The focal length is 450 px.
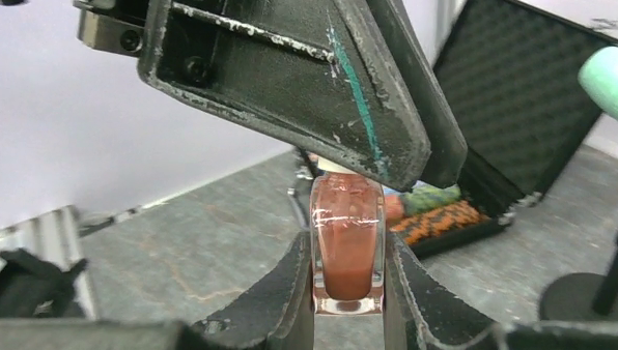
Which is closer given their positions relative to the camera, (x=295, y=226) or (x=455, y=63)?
(x=295, y=226)

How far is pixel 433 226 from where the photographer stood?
1.665 feet

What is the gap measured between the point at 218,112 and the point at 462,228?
0.43 meters

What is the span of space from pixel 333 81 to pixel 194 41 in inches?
1.75

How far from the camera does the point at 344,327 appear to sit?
457 mm

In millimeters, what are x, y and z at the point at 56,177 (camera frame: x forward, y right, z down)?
(673, -355, 4)

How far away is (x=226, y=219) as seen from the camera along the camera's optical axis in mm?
627

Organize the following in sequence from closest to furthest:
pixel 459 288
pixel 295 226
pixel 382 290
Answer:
pixel 382 290 → pixel 459 288 → pixel 295 226

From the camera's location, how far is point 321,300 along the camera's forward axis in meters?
0.12

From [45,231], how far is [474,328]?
705 millimetres

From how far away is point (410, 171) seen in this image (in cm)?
10.2

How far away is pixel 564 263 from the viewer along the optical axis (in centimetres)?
48.1

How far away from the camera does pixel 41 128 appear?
63.5 centimetres

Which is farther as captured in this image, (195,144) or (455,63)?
(195,144)

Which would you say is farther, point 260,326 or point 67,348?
point 260,326

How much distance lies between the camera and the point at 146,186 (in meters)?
0.74

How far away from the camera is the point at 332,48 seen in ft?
0.37

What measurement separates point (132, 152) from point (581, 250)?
63.3cm

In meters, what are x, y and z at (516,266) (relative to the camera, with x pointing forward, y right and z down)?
(0.488, 0.238, 0.105)

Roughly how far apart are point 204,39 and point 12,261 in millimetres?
334

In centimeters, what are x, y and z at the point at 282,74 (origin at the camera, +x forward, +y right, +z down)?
(12.1, -0.7, -2.7)

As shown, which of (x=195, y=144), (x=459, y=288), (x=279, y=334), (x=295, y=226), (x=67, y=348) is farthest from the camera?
(x=195, y=144)

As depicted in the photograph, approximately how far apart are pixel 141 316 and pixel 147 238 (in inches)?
5.23
